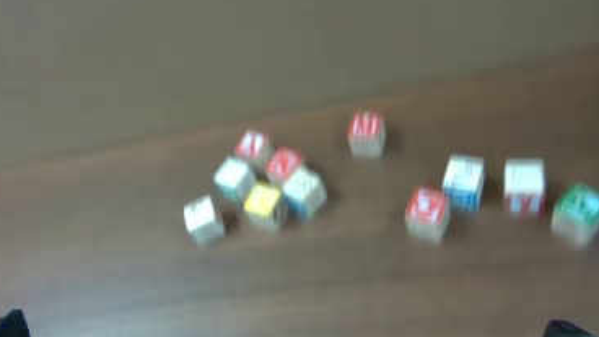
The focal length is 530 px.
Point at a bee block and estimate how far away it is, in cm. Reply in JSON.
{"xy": [583, 207], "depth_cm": 41.3}
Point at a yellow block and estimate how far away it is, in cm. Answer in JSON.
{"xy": [264, 199], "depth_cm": 51.3}
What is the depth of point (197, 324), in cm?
48.5
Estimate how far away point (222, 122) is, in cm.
64.3
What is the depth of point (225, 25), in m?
0.53
